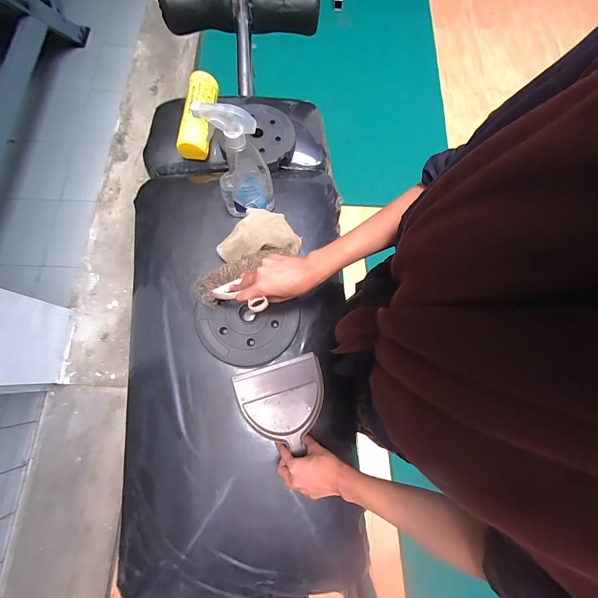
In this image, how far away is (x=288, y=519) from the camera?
1.690 feet

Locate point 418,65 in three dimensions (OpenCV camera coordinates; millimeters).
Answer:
(607, -1186, 1473)

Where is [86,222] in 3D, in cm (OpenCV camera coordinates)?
(-106.6, -38.5, 145.7)

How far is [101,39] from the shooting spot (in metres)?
1.50

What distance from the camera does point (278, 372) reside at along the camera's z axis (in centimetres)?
54.7

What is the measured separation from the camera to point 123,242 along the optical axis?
46.68 inches

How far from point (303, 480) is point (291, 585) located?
0.799ft

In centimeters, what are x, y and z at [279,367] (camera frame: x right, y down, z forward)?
(-3.6, 12.9, 55.0)

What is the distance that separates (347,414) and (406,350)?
42.7 cm

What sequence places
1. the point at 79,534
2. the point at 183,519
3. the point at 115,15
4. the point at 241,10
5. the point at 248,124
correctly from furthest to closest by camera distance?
the point at 115,15
the point at 79,534
the point at 241,10
the point at 183,519
the point at 248,124

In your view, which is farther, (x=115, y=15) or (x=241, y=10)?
(x=115, y=15)

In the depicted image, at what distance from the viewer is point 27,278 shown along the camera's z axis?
1345 mm

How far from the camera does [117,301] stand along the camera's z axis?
3.737 ft

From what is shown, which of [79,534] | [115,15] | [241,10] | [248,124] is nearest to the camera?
[248,124]

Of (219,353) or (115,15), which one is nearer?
(219,353)

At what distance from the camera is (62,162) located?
154.2cm

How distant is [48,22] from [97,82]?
0.901 feet

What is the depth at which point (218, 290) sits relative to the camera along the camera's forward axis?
0.48m

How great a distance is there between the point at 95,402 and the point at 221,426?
33.88 inches

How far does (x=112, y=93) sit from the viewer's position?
1586 millimetres

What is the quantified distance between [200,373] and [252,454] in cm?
17.2

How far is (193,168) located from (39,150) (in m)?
1.42

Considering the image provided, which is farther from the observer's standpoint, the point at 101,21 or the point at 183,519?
the point at 101,21
